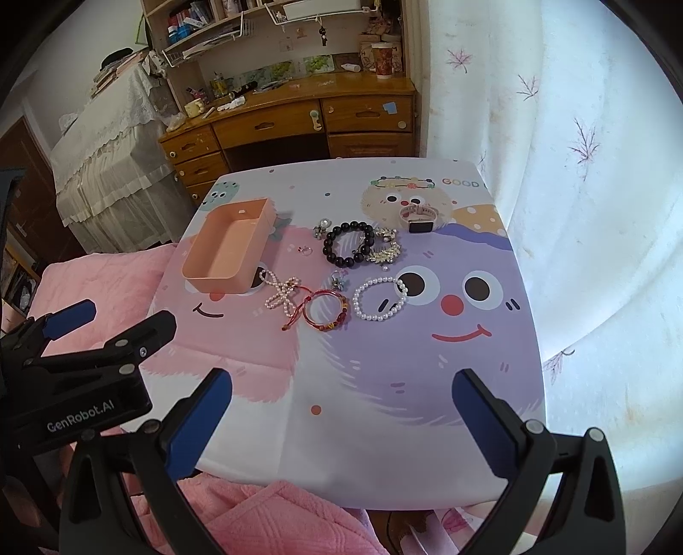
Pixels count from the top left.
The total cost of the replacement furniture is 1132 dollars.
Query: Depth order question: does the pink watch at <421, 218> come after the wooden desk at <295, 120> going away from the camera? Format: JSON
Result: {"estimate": false}
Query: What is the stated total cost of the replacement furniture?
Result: 1132 dollars
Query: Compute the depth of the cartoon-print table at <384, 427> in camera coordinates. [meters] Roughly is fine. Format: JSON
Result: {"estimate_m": 0.28}
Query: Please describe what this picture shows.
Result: The picture shows a table with a cartoon-patterned cover holding bracelets, a watch and an open box, with black and blue gripper jaws in the foreground and a wooden desk behind.
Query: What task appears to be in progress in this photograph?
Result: It appears that jewellery on a table is being sorted or tidied, possibly into a box.
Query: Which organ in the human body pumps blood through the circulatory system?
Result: The heart pumps blood through the circulatory system.
